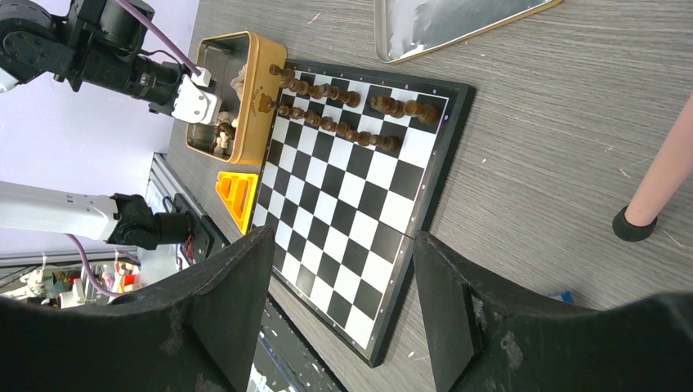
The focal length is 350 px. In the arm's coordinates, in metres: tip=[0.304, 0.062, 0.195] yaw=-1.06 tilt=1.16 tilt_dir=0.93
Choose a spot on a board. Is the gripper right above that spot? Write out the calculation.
Board: at (347, 198)
Spot straight below the gripper: (503, 236)
Gap right in the picture ≈ -0.158 m
Gap up in the picture ≈ 0.041 m
Picture right, in the arm's axes = (cos(yaw), sin(yaw)) = (cos(-1.06), sin(-1.06)) = (0.489, -0.872)
Picture up, in the arm's axes = (-sin(yaw), cos(yaw)) = (0.872, 0.489)
Move = gap right × picture right + gap up × picture up = -0.158 × (0.489, -0.872) + 0.041 × (0.872, 0.489) = (-0.042, 0.158) m
Goal = tip + move = (0.304, 0.062) + (-0.042, 0.158) = (0.262, 0.220) m
Distance to move = √((-0.042)² + 0.158²) = 0.163 m
Lined up (within 0.02 m)? 0.163 ≥ 0.02, so no
